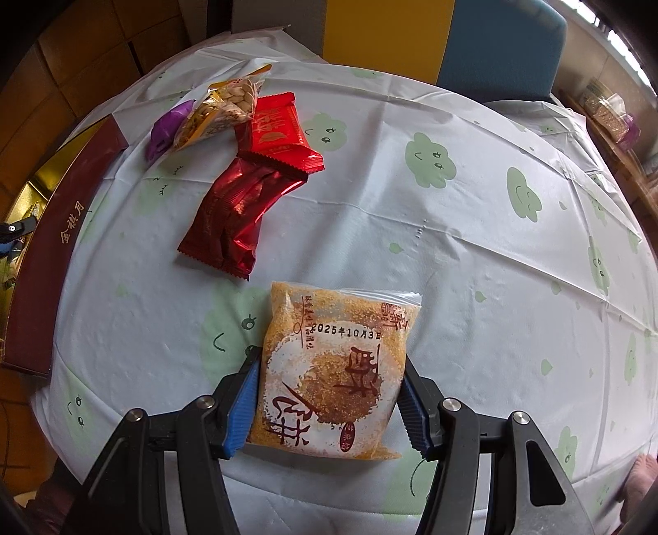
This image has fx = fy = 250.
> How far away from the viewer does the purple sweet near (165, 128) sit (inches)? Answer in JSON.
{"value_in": 6.4}
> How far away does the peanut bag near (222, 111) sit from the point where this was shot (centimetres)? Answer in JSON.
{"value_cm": 14.0}
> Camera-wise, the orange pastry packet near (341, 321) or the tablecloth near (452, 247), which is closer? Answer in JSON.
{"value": "orange pastry packet"}
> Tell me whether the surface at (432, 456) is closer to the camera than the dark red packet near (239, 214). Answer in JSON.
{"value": true}
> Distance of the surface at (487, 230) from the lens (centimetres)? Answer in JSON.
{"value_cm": 15.0}
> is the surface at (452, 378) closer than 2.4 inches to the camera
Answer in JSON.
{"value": false}
